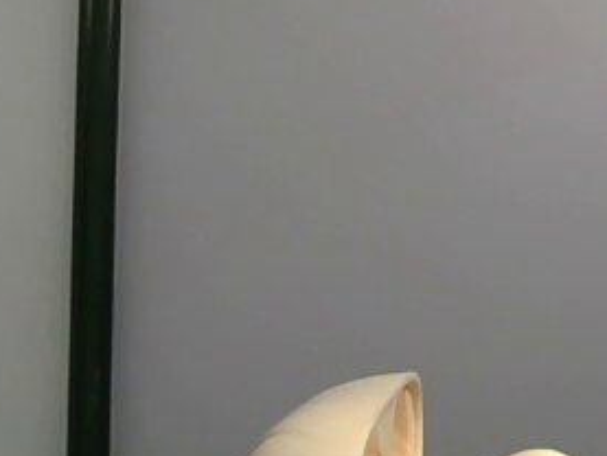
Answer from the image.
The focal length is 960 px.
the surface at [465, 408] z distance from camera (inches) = 33.0
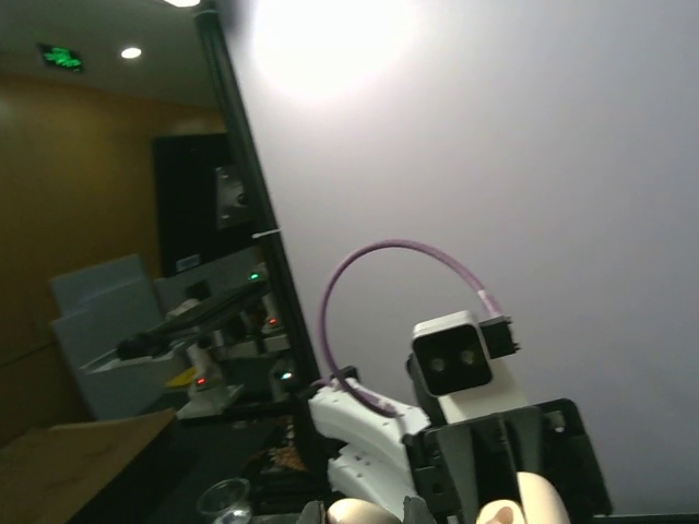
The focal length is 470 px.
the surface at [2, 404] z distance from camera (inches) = 87.8
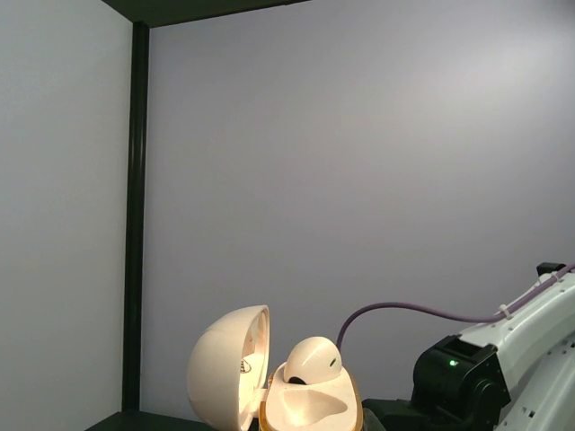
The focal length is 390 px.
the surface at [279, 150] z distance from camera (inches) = 33.7
